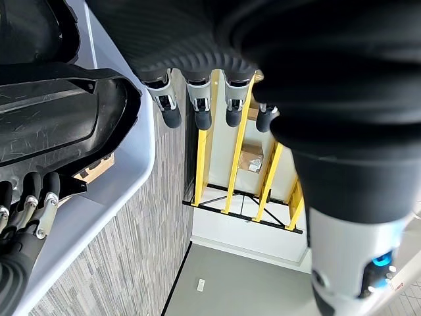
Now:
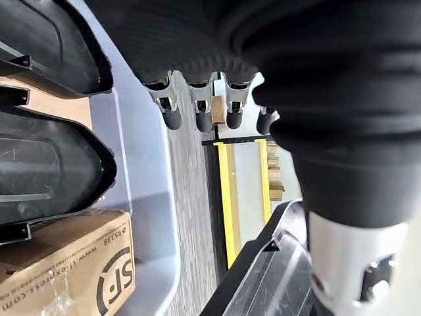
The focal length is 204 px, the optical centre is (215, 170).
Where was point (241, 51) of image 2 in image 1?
on the gripper
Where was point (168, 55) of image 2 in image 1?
on the gripper
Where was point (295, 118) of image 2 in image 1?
on the gripper
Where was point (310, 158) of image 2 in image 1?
on the gripper
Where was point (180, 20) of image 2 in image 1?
on the gripper
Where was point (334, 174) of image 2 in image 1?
on the gripper
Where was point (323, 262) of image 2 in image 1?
on the gripper
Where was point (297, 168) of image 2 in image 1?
on the gripper
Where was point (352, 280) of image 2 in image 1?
on the gripper
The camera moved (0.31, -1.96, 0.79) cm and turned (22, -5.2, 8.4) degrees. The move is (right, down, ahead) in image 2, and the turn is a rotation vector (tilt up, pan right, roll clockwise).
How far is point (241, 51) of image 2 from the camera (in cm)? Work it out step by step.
In image 1: it moves with the camera, so can't triangulate
Estimated depth ≈ 6.4 cm
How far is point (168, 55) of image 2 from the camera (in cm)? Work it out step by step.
In image 1: it moves with the camera, so can't triangulate
Estimated depth ≈ 8.3 cm
